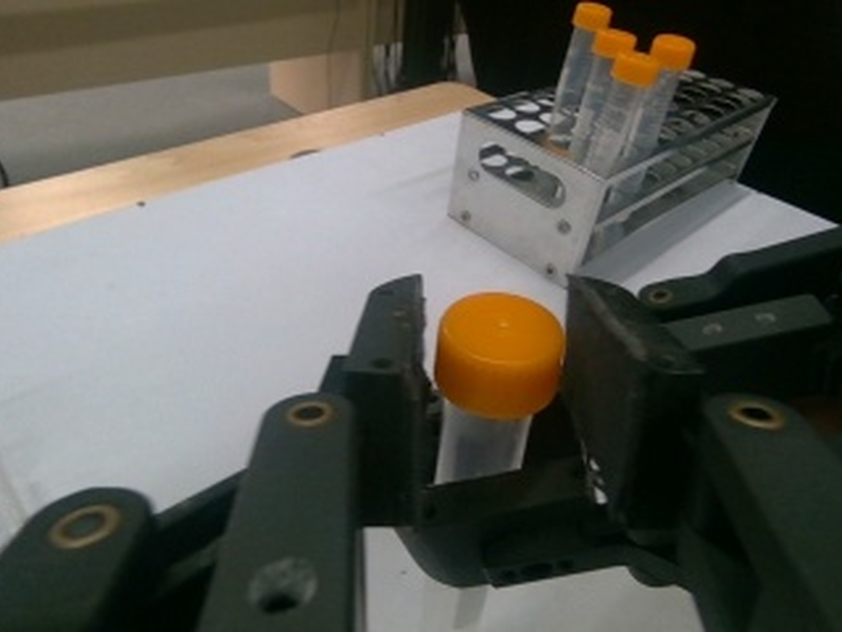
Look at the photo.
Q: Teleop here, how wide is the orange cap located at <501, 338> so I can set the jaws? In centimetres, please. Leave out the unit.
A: 2.1
